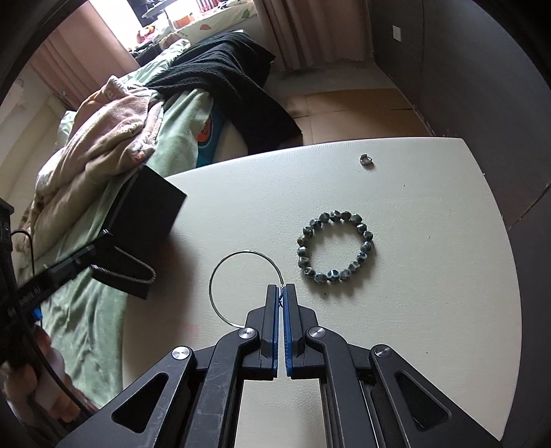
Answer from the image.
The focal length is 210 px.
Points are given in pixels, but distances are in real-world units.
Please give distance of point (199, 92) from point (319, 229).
0.525 m
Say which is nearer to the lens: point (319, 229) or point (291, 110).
Point (319, 229)
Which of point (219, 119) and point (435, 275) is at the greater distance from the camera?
Point (219, 119)
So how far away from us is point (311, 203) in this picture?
0.198 m
